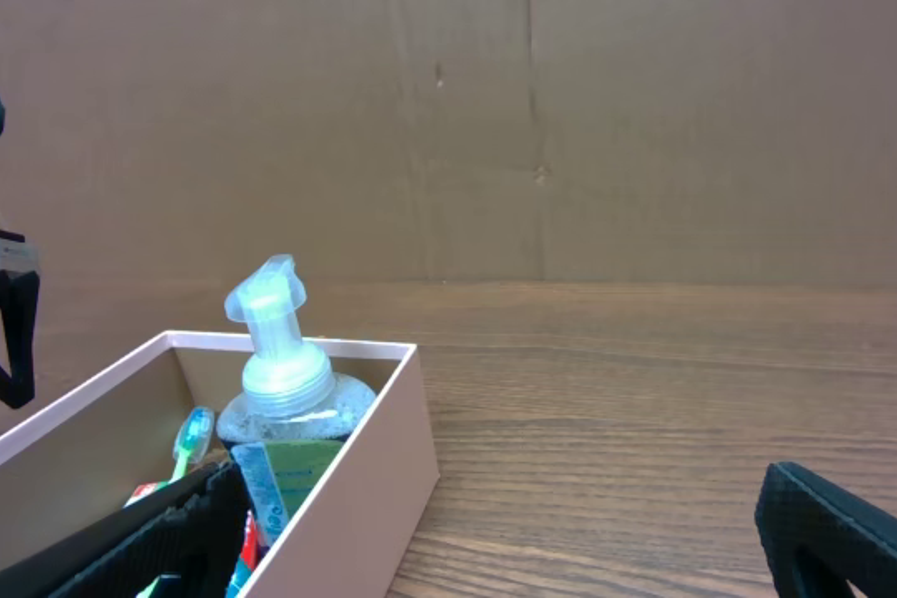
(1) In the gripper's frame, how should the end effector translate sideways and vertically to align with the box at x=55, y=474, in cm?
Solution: 25.2 to the left, 14.7 down
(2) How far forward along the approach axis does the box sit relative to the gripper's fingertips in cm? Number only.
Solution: 16.1
